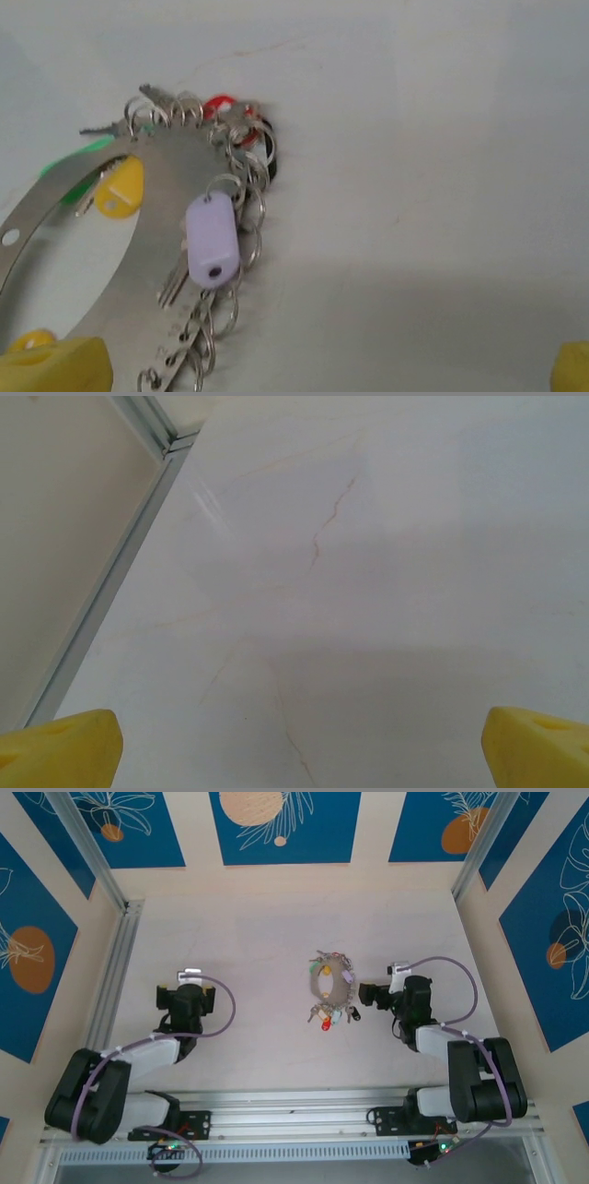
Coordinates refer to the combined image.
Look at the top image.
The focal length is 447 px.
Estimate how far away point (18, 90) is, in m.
0.308
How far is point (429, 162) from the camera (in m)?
0.210
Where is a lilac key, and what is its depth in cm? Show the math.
Location: (212, 239)
Edge pixels: (186, 244), (236, 236)
Apparent span = √((236 - 186)² + (244 - 236)²) = 51 px
Real span ≈ 2.2 cm
Depth = focal length · real span / apparent span = 447 · 2.2 / 51 = 19.3 cm
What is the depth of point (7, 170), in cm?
26.1
